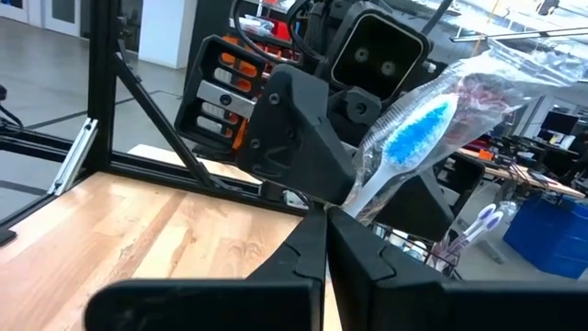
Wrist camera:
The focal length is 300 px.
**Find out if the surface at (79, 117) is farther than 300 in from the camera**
No.

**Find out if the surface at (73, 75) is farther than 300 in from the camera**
No.

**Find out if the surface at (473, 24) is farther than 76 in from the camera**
Yes.

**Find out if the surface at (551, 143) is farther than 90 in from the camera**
Yes.

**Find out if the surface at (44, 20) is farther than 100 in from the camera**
Yes.

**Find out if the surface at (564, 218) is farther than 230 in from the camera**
No.

